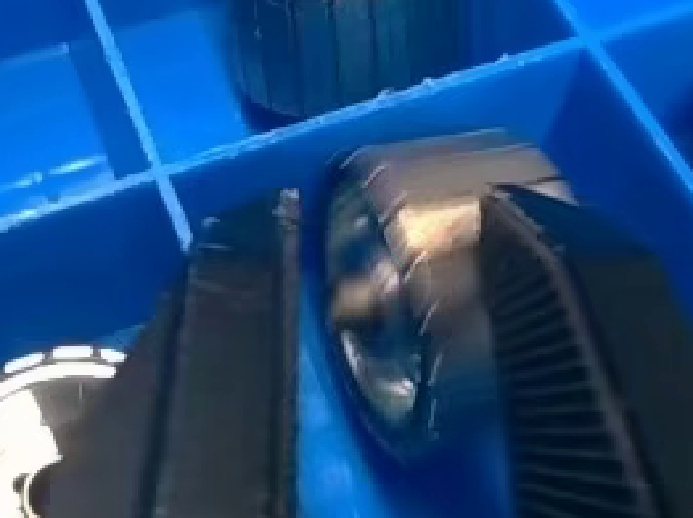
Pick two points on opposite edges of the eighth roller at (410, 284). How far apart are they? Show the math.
Real size: about 3.4 cm
Endpoints: (357, 412), (473, 134)
Size in the image = sqrt((473 - 357)^2 + (412 - 134)^2) = 301 px
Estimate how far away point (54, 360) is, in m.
0.114
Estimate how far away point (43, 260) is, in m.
0.118
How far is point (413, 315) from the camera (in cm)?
10.3
